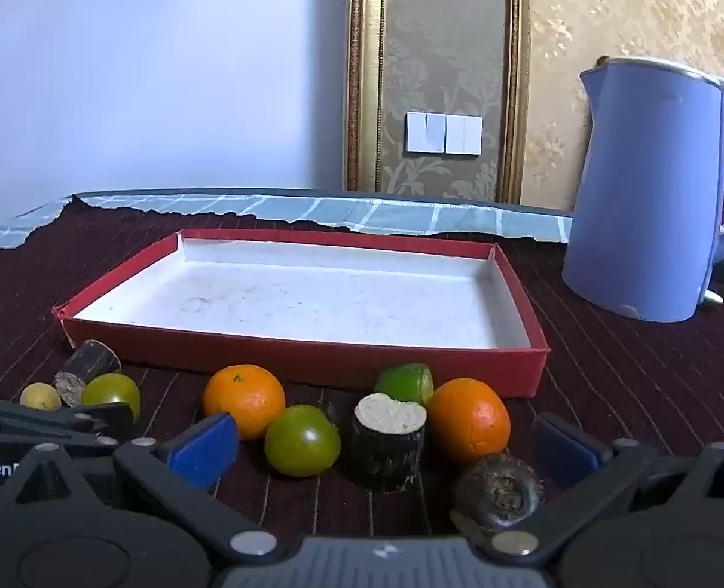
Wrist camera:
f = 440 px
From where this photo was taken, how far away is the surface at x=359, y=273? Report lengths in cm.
40.8
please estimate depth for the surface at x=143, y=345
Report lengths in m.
0.261
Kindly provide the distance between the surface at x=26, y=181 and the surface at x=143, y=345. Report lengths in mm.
1135
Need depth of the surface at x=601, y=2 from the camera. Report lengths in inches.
34.0
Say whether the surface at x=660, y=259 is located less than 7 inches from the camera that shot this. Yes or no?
No.
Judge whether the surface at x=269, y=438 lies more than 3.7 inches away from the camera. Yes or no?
Yes.
